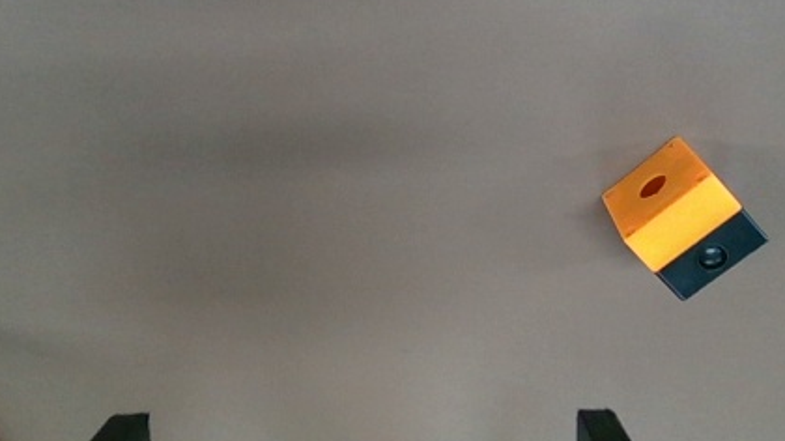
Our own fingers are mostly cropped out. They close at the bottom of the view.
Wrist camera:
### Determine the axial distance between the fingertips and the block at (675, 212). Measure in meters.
0.298 m forward.

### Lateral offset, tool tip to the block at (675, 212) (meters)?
For the block at (675, 212): 0.183 m to the right.

